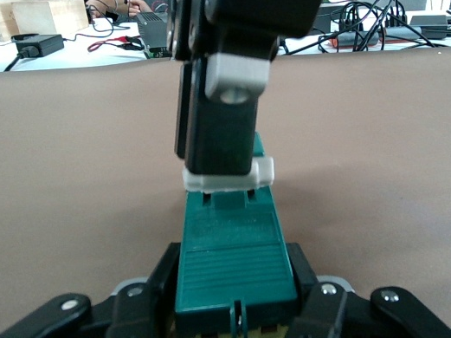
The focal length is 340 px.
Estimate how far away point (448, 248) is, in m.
0.169
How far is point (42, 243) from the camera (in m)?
0.178
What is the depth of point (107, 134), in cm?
30.2
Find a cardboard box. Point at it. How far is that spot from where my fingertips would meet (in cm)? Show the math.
Where the fingertips would meet: pixel (236, 260), depth ≈ 16.4 cm
Cardboard box: pixel (43, 16), depth ≈ 86.2 cm
Ahead = object depth - fingertip depth = 86.2 - 16.4 = 69.8 cm
Right of the fingertips ≈ -54.3 cm
Down from the fingertips ≈ -36.5 cm
Straight-line distance = √(ahead² + right² + down²) = √(69.8² + (-54.3)² + (-36.5)²) = 95.7 cm
